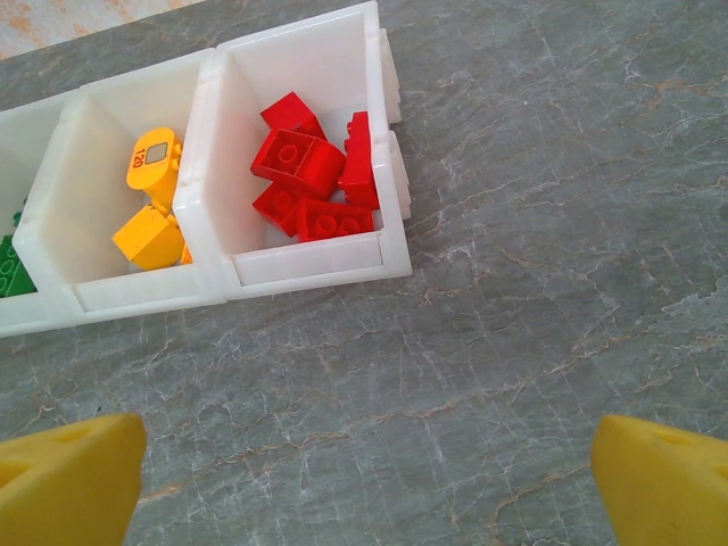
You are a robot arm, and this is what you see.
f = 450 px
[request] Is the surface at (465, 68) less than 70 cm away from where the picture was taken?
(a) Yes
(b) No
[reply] a
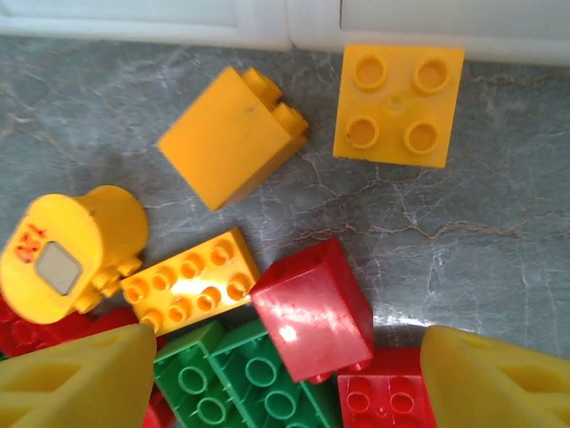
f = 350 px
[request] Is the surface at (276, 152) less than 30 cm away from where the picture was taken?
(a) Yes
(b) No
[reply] a
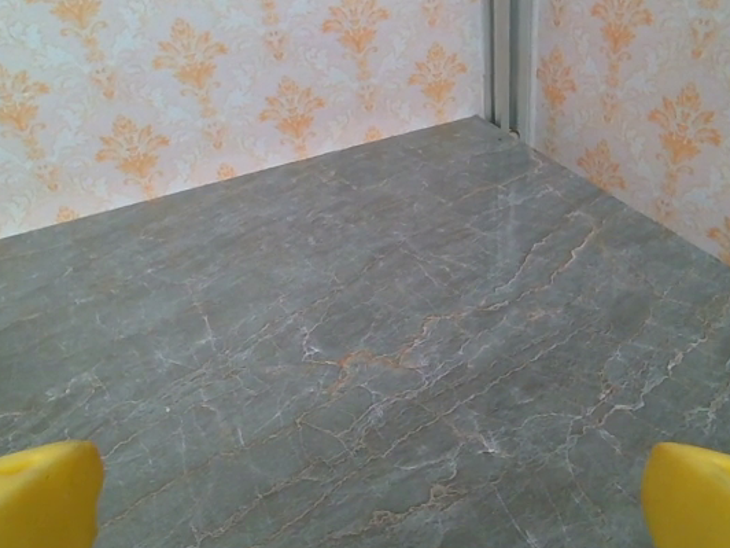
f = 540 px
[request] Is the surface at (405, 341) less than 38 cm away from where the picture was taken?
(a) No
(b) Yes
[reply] b
